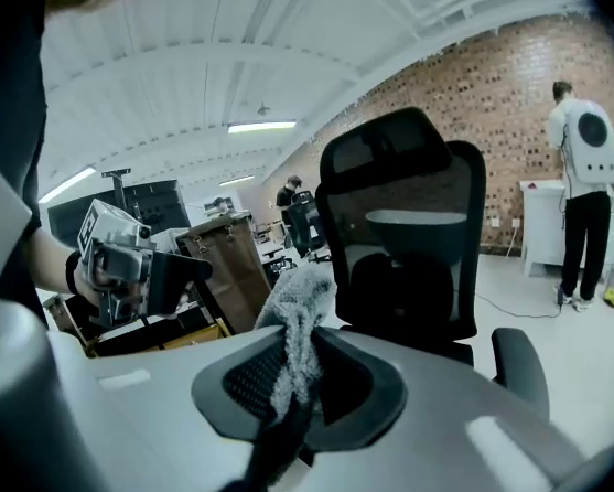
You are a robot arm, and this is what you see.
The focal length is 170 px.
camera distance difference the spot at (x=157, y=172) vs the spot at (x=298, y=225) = 54 cm
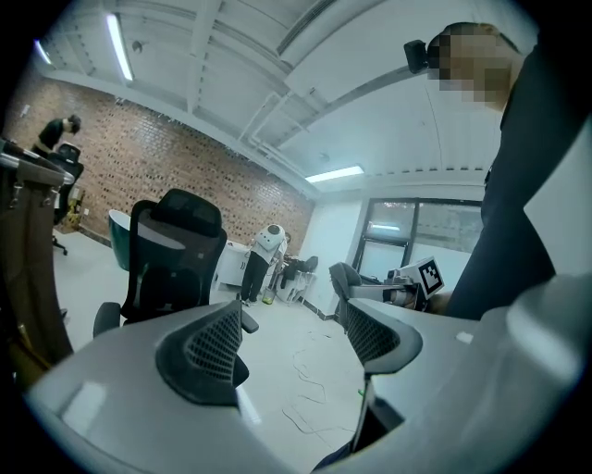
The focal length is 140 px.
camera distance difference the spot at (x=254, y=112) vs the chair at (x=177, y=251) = 121 cm
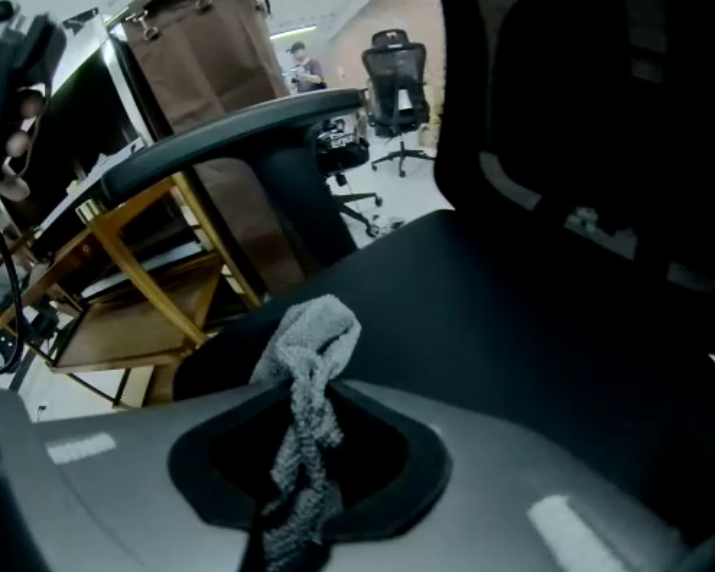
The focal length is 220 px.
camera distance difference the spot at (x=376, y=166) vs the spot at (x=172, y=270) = 161 cm
